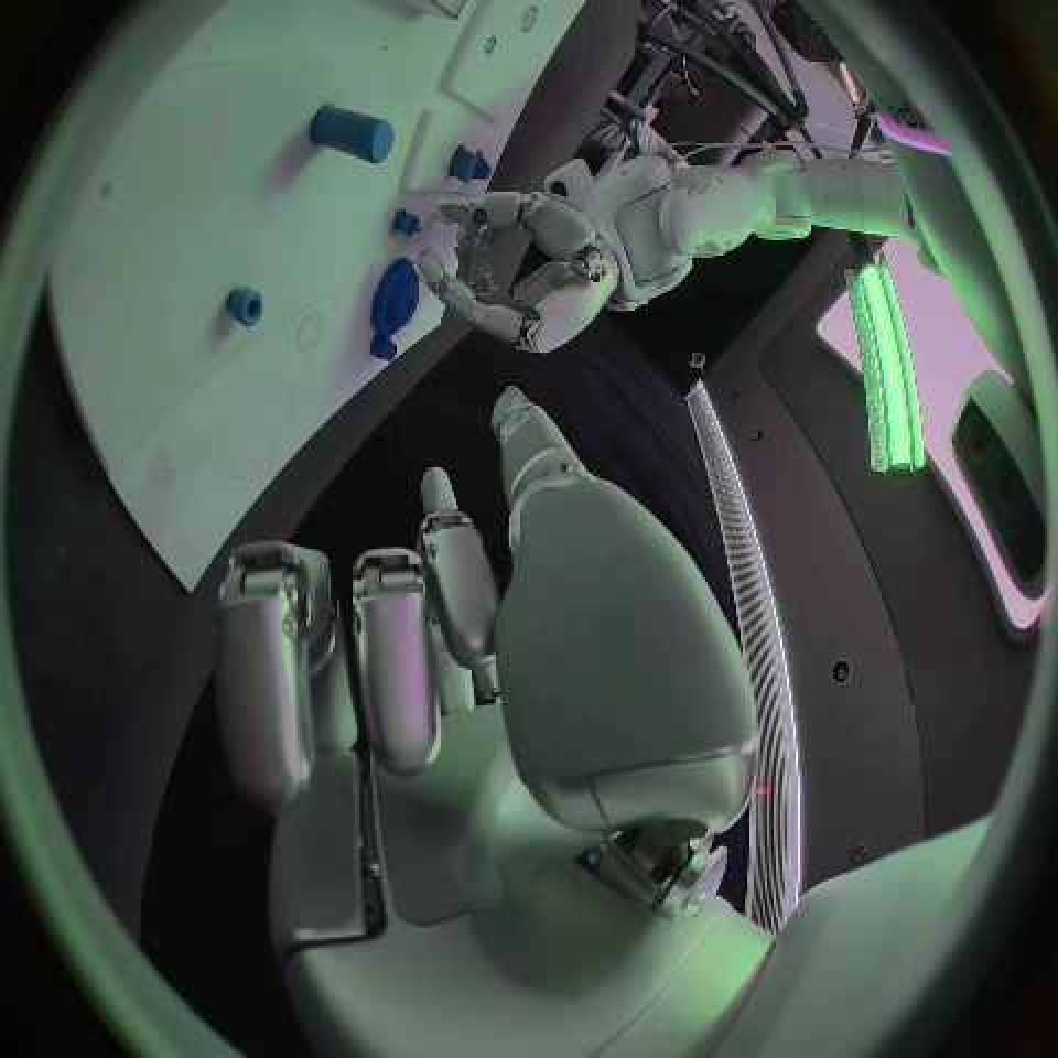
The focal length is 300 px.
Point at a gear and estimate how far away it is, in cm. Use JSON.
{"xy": [397, 298], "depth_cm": 21.9}
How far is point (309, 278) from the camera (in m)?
0.130
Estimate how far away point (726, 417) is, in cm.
225.4
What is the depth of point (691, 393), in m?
2.819
